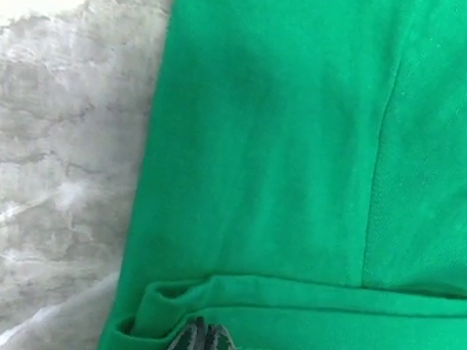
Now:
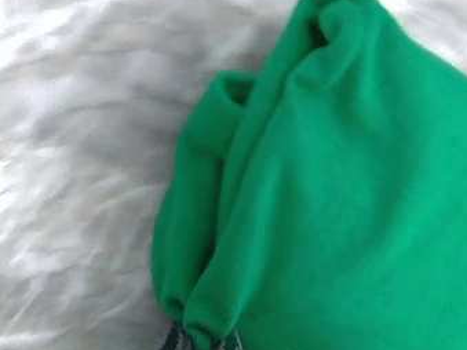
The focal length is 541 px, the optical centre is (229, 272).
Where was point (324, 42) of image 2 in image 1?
out of view
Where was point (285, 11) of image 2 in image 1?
out of view
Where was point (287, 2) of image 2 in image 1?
out of view
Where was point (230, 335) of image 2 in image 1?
on the gripper
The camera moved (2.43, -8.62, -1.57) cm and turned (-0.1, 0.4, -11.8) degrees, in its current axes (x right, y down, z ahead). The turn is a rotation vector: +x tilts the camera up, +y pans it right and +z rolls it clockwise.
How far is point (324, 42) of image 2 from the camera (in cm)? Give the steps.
Same point in image 1: out of view, so can't triangulate
Depth ≈ 13.1 cm
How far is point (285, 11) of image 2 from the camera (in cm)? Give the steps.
Same point in image 1: out of view, so can't triangulate
Depth ≈ 12.7 cm
